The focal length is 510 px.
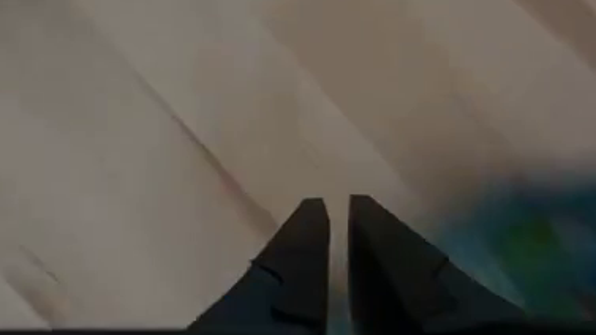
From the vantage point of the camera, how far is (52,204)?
193 millimetres

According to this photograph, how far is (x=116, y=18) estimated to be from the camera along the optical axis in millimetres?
186

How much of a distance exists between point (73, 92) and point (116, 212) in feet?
0.158

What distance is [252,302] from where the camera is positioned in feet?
0.210

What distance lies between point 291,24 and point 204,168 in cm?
6.2

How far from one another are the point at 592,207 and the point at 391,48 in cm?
8.9

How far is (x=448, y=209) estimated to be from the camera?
0.634 ft

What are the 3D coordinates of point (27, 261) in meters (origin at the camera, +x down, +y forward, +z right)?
(0.036, 0.196, -0.104)

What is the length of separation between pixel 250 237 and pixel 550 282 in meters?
0.105

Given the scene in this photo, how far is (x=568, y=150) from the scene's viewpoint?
19.1cm

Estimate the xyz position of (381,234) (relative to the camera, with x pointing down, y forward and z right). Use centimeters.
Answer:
(1.1, 8.5, 1.3)

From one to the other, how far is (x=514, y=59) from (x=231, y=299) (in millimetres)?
160

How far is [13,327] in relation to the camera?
0.199 metres

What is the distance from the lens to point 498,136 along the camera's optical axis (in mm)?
190

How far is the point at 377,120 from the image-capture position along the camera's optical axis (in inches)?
7.48

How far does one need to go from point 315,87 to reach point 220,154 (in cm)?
4.3

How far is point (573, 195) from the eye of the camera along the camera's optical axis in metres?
0.190

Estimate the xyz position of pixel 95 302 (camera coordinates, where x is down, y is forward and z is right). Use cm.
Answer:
(5.2, 19.8, -7.8)
